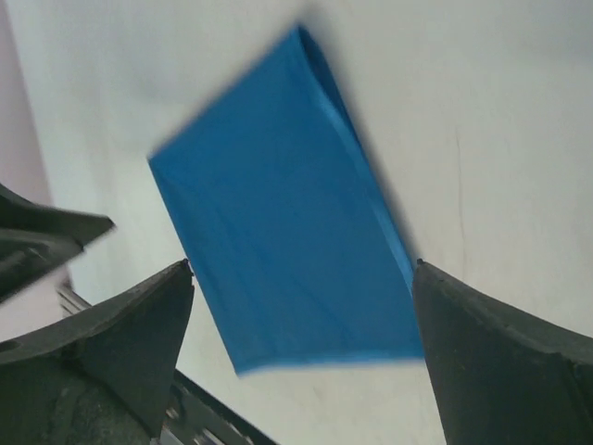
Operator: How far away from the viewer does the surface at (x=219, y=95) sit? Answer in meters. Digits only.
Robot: 0.335
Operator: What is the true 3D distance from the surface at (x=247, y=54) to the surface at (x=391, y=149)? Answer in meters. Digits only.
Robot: 0.138
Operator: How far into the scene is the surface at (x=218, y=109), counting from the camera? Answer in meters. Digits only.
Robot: 0.340
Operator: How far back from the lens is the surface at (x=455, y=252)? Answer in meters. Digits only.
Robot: 0.243
